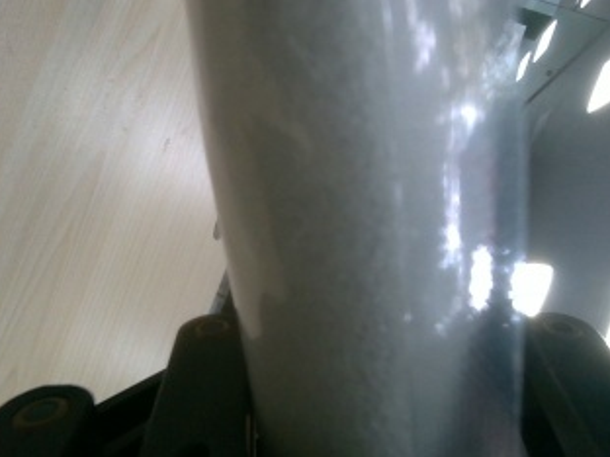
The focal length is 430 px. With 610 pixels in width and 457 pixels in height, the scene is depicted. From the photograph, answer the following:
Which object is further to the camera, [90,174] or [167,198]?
[167,198]

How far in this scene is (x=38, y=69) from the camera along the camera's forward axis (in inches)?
8.31

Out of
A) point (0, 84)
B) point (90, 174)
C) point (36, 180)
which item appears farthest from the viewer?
point (90, 174)

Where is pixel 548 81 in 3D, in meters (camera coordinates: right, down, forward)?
(1.589, -0.964, 2.696)

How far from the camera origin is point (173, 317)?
1.654 ft

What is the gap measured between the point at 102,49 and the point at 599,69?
3028mm

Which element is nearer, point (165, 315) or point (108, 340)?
point (108, 340)

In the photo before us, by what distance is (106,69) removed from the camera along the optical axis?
25.6 cm

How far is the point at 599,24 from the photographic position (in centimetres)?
248.3

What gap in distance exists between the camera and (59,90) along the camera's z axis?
22.8 cm

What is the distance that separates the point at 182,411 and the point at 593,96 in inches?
121.50

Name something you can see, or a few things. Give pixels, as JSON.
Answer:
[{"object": "bag", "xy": [368, 192]}]

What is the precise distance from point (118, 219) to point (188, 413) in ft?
0.961

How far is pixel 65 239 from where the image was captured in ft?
0.903

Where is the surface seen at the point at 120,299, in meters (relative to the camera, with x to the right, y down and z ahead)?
(-0.159, 0.062, 0.373)

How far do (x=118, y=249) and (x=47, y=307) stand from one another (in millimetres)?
70

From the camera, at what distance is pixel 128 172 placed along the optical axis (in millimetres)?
315

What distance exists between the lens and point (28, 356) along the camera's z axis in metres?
0.282
